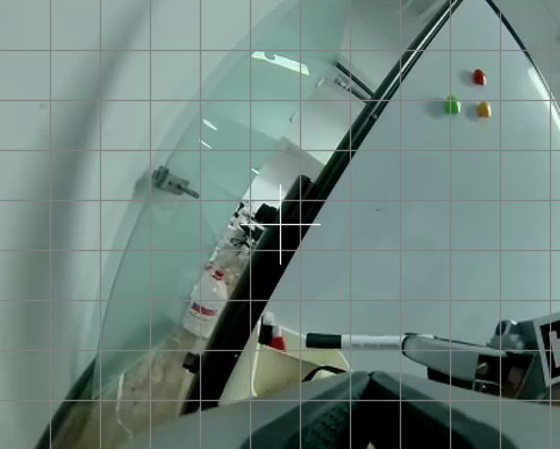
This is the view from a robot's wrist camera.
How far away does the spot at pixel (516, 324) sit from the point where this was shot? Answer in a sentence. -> The distance from the camera to the spot at pixel (516, 324) is 151 mm.
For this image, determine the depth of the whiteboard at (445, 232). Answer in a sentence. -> The whiteboard at (445, 232) is at a depth of 290 mm.
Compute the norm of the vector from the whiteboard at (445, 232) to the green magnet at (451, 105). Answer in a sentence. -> The actual distance between the whiteboard at (445, 232) and the green magnet at (451, 105) is close to 195 mm.
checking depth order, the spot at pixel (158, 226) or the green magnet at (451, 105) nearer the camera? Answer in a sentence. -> In the depth comparison of the spot at pixel (158, 226) and the green magnet at (451, 105), the closer one is the green magnet at (451, 105).
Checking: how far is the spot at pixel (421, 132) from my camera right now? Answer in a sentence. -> Measured from the camera, the spot at pixel (421, 132) is 277 mm away.
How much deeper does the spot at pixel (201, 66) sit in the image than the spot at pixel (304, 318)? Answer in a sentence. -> The depth offset of the spot at pixel (201, 66) relative to the spot at pixel (304, 318) is 444 mm.
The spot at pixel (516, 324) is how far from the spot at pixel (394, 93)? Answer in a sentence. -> The distance of the spot at pixel (394, 93) from the spot at pixel (516, 324) is about 327 mm.
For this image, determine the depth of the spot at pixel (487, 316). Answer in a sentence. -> From where the picture was taken, the spot at pixel (487, 316) is about 313 mm away.
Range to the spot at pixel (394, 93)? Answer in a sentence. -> The spot at pixel (394, 93) lies at roughly 270 mm from the camera.
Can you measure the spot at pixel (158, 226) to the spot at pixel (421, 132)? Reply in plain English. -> Straight-line distance, the spot at pixel (158, 226) to the spot at pixel (421, 132): 976 mm.
